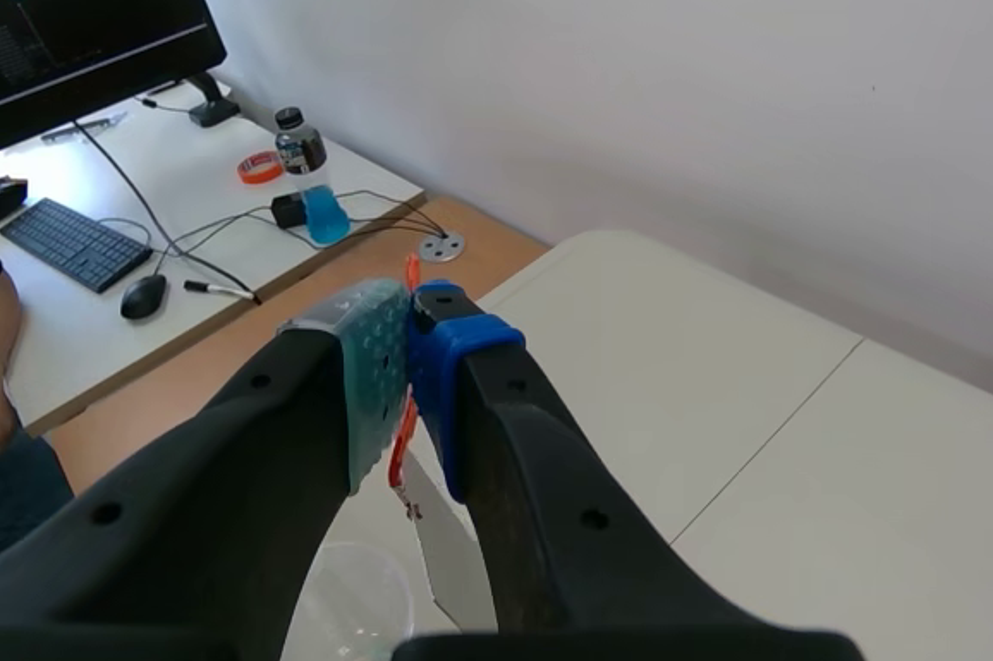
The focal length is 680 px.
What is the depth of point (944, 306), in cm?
59.5
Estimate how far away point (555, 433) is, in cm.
8.1
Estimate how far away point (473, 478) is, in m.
0.10
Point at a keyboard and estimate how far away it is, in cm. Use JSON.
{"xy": [95, 254], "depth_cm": 117.6}
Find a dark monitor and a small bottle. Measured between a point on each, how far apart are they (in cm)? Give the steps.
Dark monitor: pixel (60, 6), depth ≈ 116.3 cm
Small bottle: pixel (301, 148), depth ≈ 99.9 cm
Difference across the image ≈ 55.0 cm
Depth difference = 116.3 - 99.9 = 16.4 cm
Total distance = √(difference across the image² + depth difference²) = √(55.0² + 16.4²) = 57.4 cm
